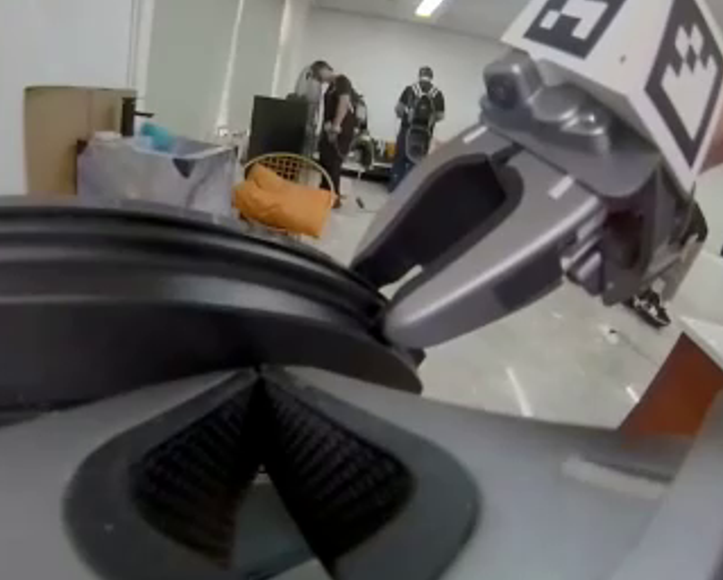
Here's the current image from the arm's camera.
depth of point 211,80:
2.189m
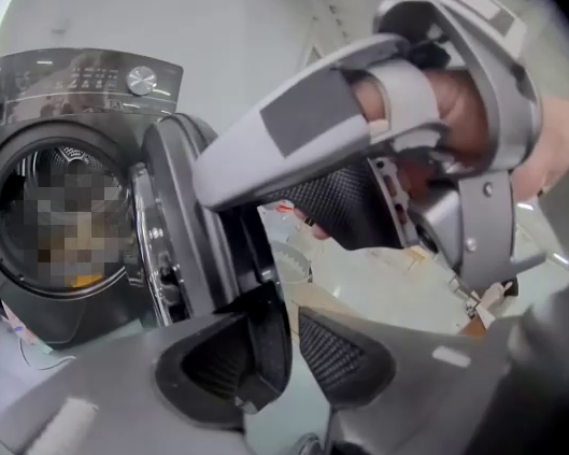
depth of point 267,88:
1.241m
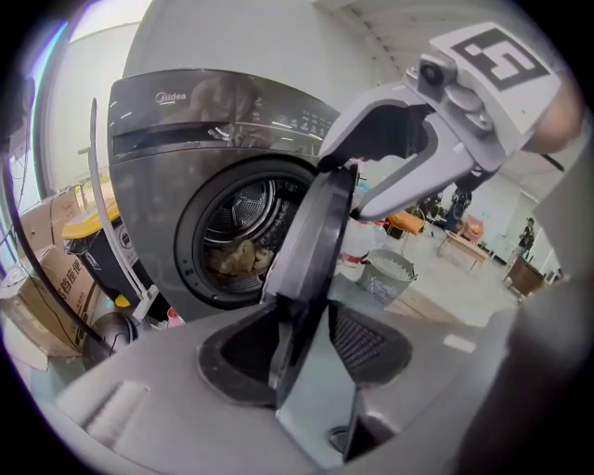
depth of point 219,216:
0.668m
